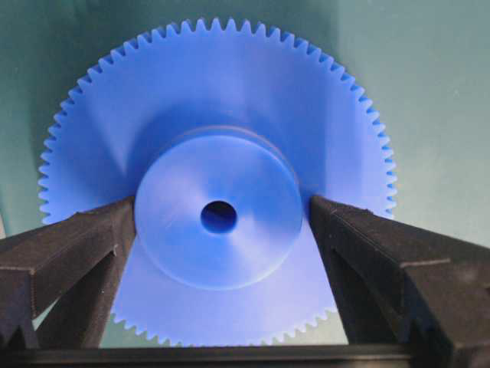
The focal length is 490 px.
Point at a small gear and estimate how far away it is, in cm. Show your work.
Location: (218, 208)
Opposite edges: (123, 44), (320, 316)
Size in pixels = √((320 − 123)² + (316 − 44)²) = 336 px
Physical size ≈ 12.0 cm
Depth = focal length × physical size / size in pixels = 490 × 12.0 / 336 = 17.5 cm
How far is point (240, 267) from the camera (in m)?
0.17
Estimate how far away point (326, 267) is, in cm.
14.3
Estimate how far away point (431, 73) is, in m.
0.17
